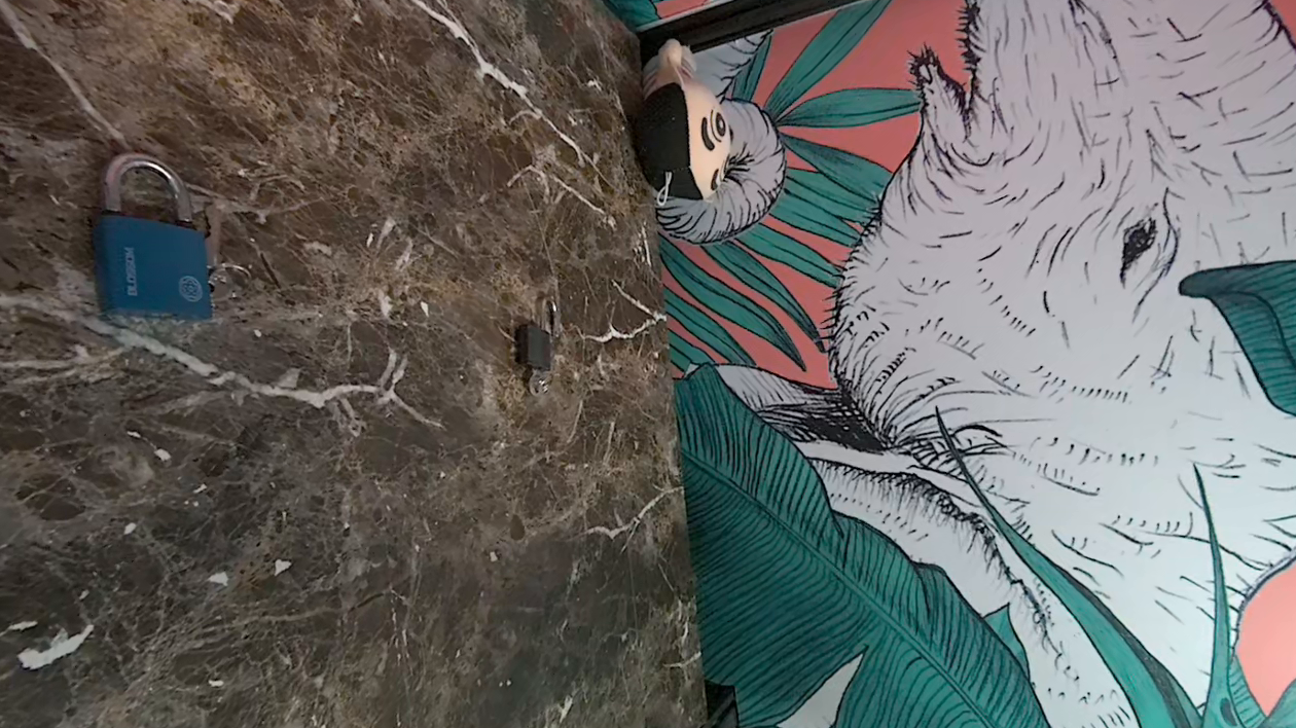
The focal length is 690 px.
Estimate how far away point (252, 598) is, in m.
0.311
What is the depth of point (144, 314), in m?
0.273
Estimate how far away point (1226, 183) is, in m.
0.646
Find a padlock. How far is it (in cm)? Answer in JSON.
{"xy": [148, 253], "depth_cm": 27.3}
